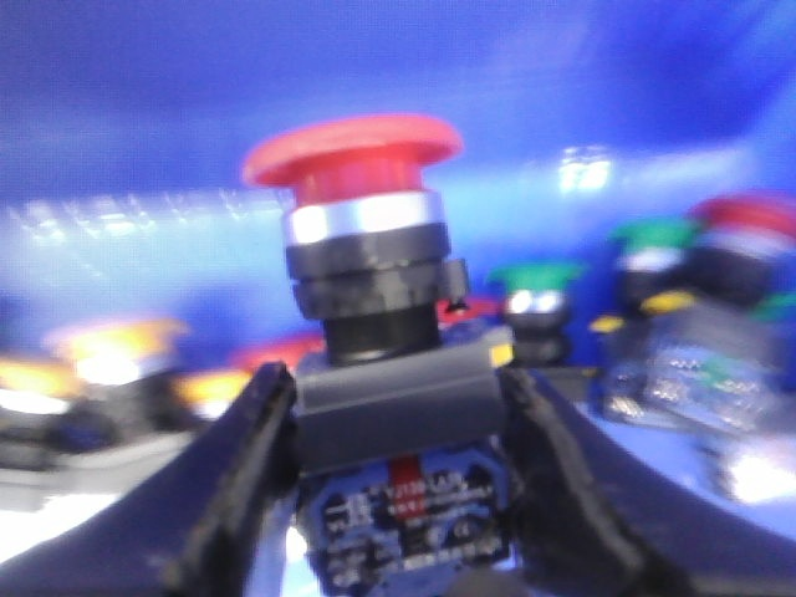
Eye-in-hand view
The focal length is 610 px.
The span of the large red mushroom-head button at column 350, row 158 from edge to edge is 0.013 m.
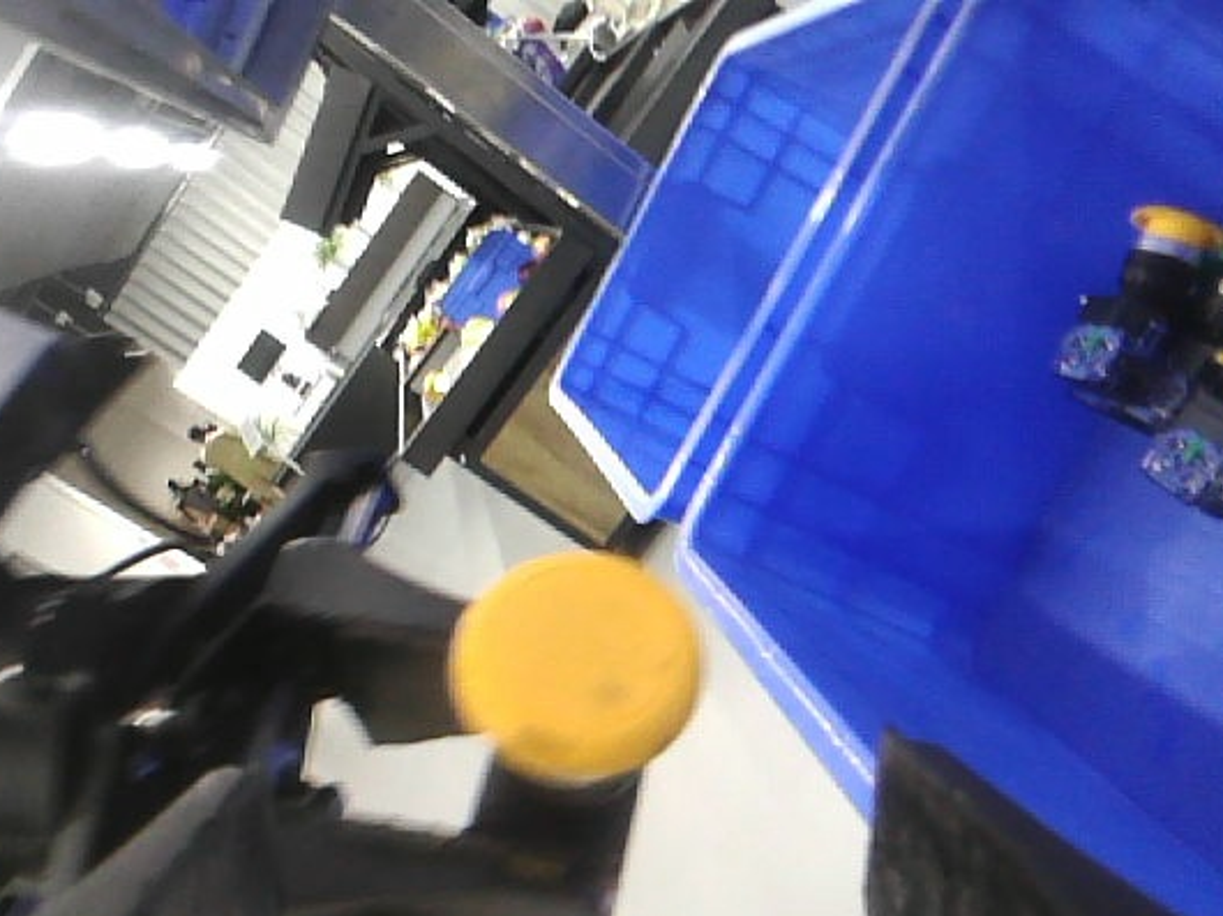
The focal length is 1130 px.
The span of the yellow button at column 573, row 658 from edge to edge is 0.036 m.
